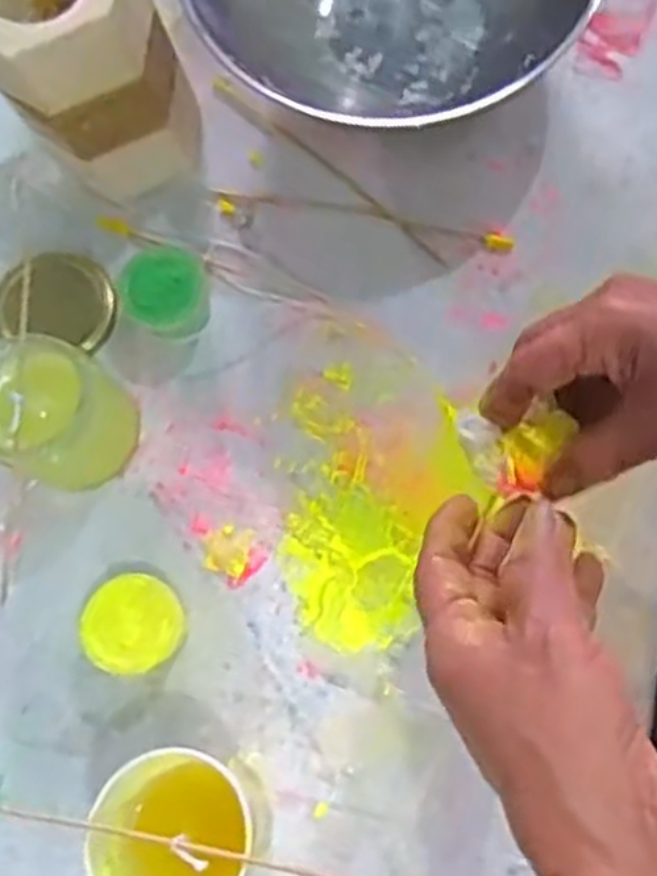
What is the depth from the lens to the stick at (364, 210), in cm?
58.0
